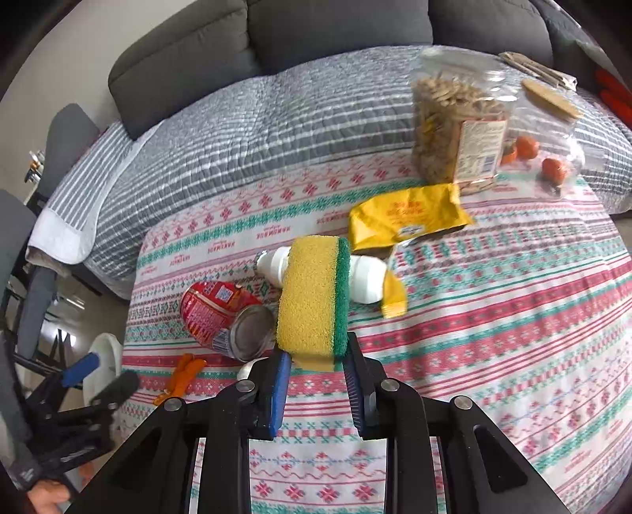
Need the farther of the white bottle at (367, 282) and the spot at (484, 202) from the camera.

The spot at (484, 202)

Need the farther of the spot at (392, 162) and the spot at (515, 269) from the camera.

The spot at (392, 162)

Need the farther of the spot at (200, 213) and the yellow wrapper at (407, 217) from the camera.

The spot at (200, 213)

Need the farther of the spot at (280, 163) and the crushed red can at (221, 314) from the camera.

The spot at (280, 163)

Need the farther of the spot at (369, 276) and the spot at (296, 347) from the camera.

The spot at (369, 276)

dist the crushed red can at (221, 314) to the yellow wrapper at (407, 217)? A rough figure will do. Say it as you would aloud.

Nineteen centimetres

If I drew a straight line from the spot at (369, 276) to the spot at (296, 347), how long would it be? A rough figure will do. Say it as you would aloud.

Ten centimetres

